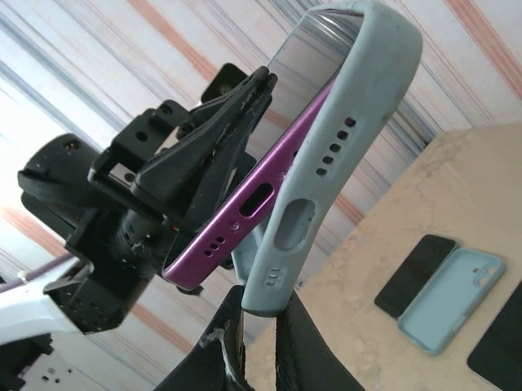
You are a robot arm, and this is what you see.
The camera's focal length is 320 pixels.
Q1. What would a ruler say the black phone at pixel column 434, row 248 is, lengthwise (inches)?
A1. 5.7 inches

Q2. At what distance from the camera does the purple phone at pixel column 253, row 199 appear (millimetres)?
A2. 99 millimetres

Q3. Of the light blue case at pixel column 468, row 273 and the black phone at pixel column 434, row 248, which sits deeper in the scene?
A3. The black phone

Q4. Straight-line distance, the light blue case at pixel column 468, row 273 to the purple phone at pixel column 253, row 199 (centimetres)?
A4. 43.8 centimetres

